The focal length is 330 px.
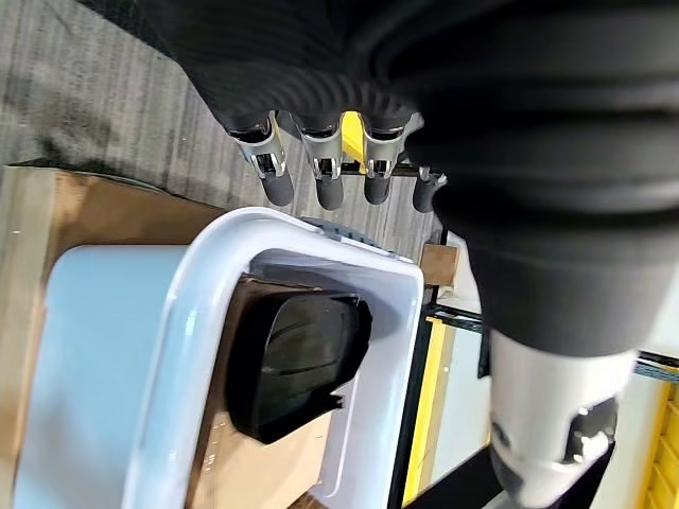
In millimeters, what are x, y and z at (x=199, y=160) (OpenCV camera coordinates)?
(-262, -202, 594)

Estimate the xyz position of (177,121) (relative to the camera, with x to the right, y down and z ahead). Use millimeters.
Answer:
(-281, -253, 553)

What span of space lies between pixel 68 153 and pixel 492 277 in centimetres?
57.8

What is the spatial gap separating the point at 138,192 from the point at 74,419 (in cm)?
25.2

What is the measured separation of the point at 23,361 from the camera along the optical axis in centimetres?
32.1

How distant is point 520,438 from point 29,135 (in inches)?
23.26

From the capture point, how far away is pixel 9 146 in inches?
15.68

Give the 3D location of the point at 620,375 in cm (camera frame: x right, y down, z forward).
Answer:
(5.4, 2.0, 6.6)

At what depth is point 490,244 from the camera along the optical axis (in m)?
0.06

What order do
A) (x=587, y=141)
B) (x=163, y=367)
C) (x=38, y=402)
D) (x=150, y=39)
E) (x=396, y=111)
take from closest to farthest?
1. (x=587, y=141)
2. (x=396, y=111)
3. (x=163, y=367)
4. (x=38, y=402)
5. (x=150, y=39)

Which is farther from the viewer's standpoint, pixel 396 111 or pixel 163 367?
pixel 163 367

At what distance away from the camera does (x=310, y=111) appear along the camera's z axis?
92 mm

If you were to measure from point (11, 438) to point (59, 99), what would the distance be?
408mm

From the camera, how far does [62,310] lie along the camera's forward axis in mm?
305

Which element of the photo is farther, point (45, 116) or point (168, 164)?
point (168, 164)

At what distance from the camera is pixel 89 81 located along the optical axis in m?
0.45

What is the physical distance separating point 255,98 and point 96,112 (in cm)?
52.9

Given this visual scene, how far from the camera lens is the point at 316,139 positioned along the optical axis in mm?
146

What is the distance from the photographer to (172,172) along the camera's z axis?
0.56m

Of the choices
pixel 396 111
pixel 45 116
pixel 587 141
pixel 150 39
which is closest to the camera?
pixel 587 141

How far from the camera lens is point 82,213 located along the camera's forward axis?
35.2cm

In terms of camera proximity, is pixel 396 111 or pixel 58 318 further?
pixel 58 318
